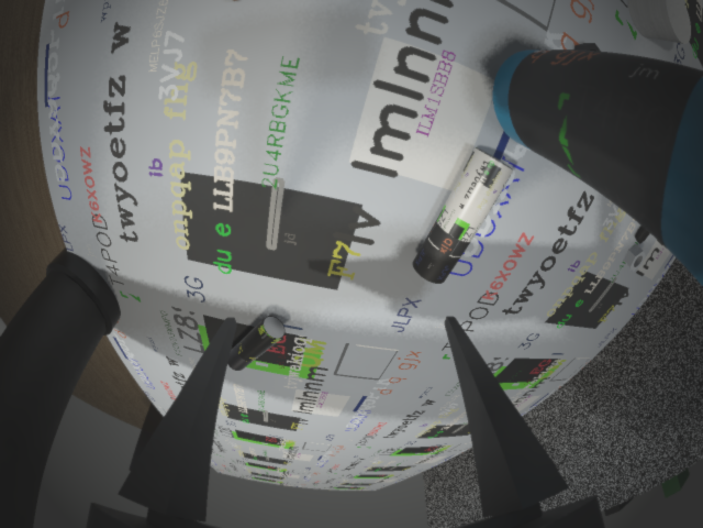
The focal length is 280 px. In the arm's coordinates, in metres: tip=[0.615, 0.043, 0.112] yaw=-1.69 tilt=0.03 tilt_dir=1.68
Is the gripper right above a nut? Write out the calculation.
Nut: pixel (633, 255)
Where the gripper would land: (342, 257)
Error right in the picture ≈ 0.239 m
Error up in the picture ≈ 0.015 m
Picture right, in the arm's axes = (cos(yaw), sin(yaw)) = (cos(-1.69), sin(-1.69)) = (-0.119, -0.993)
Picture up, in the arm's axes = (-sin(yaw), cos(yaw)) = (0.993, -0.119)
Move = error right × picture right + error up × picture up = 0.239 × (-0.119, -0.993) + 0.015 × (0.993, -0.119) = (-0.014, -0.239) m
Target = tip + move = (0.615, 0.043) + (-0.014, -0.239) = (0.601, -0.196) m
Distance to move = √((-0.014)² + (-0.239)²) = 0.239 m
Lined up (within 0.02 m)? 0.239 ≥ 0.02, so no
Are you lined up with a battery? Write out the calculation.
Battery: pixel (461, 216)
Where the gripper would land: (342, 257)
Error right in the picture ≈ 0.055 m
Error up in the picture ≈ 0.039 m
Picture right, in the arm's axes = (cos(yaw), sin(yaw)) = (cos(-1.69), sin(-1.69)) = (-0.119, -0.993)
Picture up, in the arm's axes = (-sin(yaw), cos(yaw)) = (0.993, -0.119)
Move = error right × picture right + error up × picture up = 0.055 × (-0.119, -0.993) + 0.039 × (0.993, -0.119) = (0.032, -0.059) m
Target = tip + move = (0.615, 0.043) + (0.032, -0.059) = (0.647, -0.016) m
Distance to move = √(0.032² + (-0.059)²) = 0.067 m
Lined up (within 0.02 m)? 0.067 ≥ 0.02, so no
